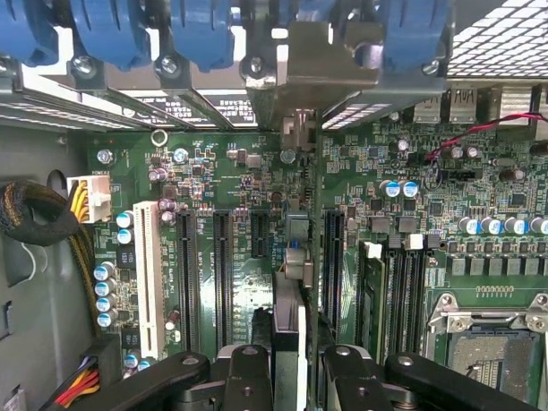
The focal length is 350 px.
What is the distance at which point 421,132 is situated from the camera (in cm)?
19.1

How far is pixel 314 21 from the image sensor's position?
7.6cm

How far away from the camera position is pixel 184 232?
194 millimetres

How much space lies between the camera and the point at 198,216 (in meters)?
0.20

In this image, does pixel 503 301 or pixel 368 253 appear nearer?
pixel 368 253

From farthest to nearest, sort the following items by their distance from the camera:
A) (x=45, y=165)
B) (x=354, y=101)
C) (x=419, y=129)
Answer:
(x=419, y=129), (x=45, y=165), (x=354, y=101)

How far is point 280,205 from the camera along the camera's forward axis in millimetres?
195

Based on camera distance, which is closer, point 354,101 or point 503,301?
point 354,101

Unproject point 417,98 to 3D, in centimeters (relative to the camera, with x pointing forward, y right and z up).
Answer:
(8.7, 3.5, 2.7)

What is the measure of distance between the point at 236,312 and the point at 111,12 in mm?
167

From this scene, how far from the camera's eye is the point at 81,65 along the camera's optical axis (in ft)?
0.26

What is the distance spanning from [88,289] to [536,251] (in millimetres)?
255

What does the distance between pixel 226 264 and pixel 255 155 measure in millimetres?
63

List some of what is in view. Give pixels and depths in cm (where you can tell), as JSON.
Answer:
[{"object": "blue latches", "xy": [119, 23], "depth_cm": 6.8}, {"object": "gpu", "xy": [290, 337]}, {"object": "bare processor socket", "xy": [490, 352], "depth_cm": 20.5}]

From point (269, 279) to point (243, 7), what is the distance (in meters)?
0.15

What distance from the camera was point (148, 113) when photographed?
131mm

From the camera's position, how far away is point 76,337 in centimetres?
18.9

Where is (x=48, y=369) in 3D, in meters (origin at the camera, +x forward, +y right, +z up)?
(0.167, -0.110, -0.080)
